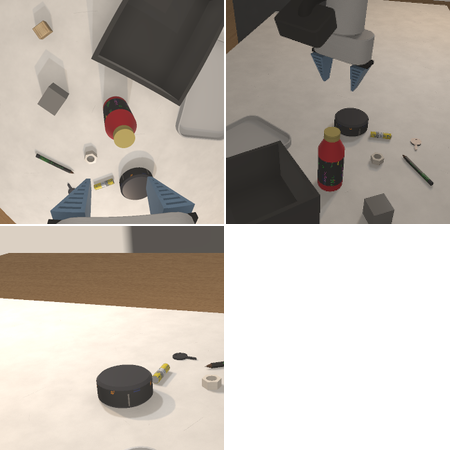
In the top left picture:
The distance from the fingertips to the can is 28.6 centimeters.
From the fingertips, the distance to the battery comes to 30.8 centimeters.
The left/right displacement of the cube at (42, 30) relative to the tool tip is 11.8 centimeters left.
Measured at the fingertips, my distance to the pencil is 29.9 centimeters.
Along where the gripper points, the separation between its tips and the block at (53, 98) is 19.7 centimeters.
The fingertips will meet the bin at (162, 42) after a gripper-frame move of 10.0 centimeters right, 12.0 centimeters up and 24.0 centimeters forward.
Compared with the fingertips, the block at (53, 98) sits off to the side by 10.1 centimeters left.
